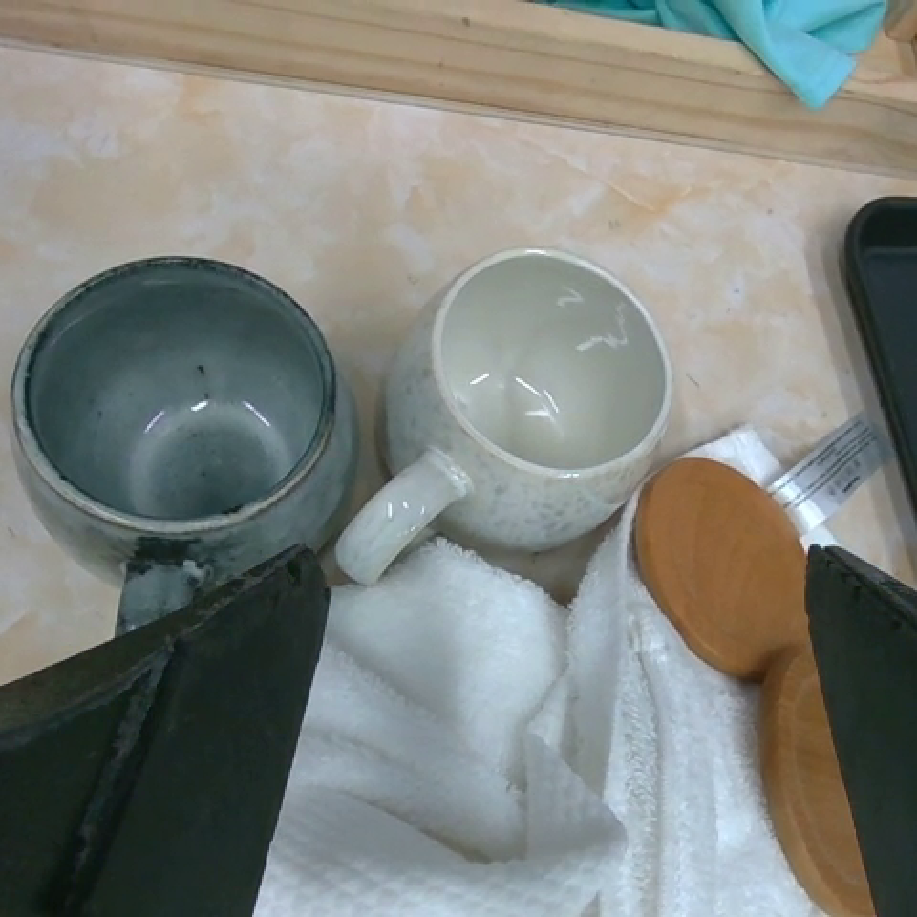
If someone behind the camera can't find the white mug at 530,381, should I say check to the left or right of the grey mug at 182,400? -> right
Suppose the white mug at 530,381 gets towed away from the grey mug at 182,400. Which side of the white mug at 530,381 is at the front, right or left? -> right
